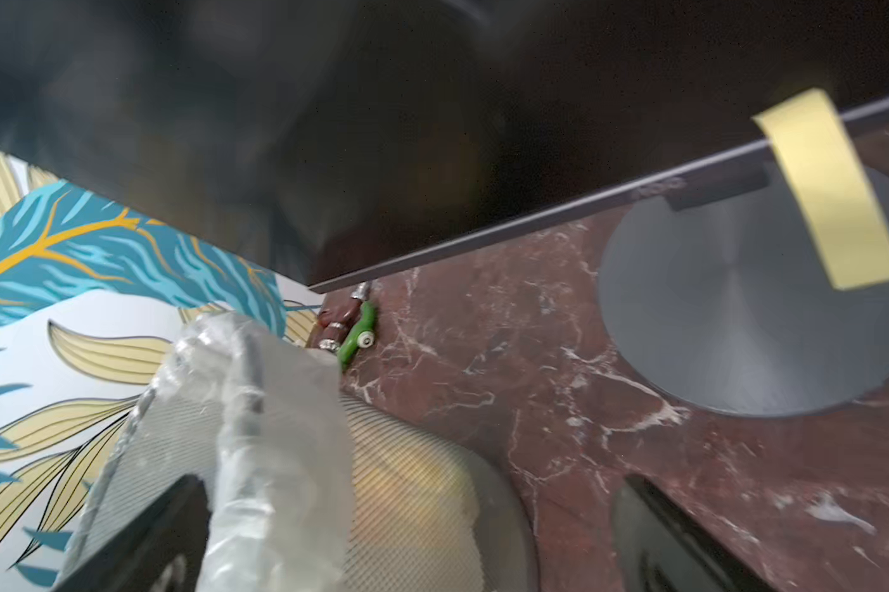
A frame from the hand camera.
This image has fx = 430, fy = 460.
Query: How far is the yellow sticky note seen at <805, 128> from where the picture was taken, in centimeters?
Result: Estimated at 16.2 cm.
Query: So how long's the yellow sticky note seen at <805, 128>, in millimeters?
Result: It's 72 mm long.
